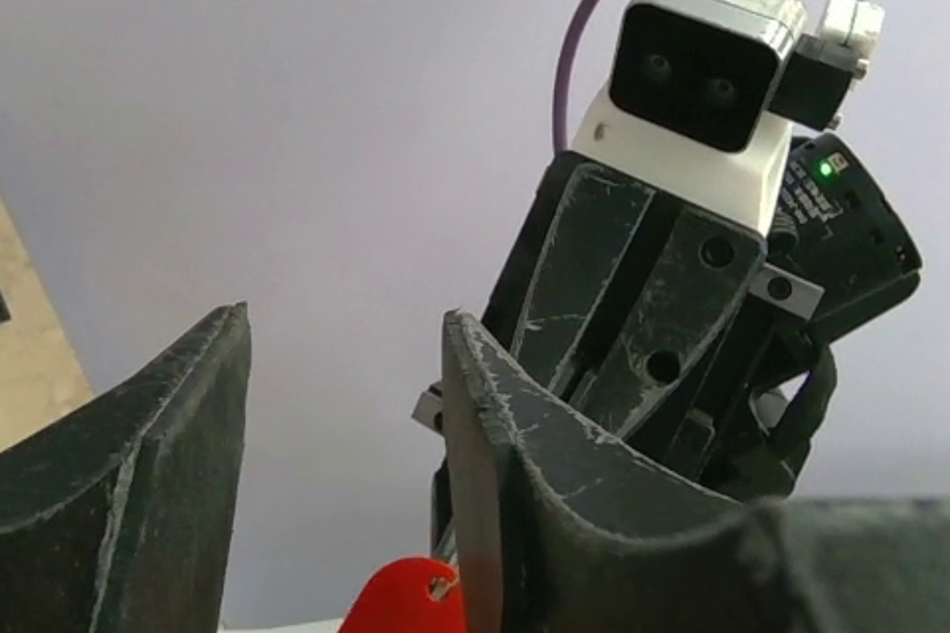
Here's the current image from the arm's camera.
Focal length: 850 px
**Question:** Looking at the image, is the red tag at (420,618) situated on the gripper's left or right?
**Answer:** Looks like right.

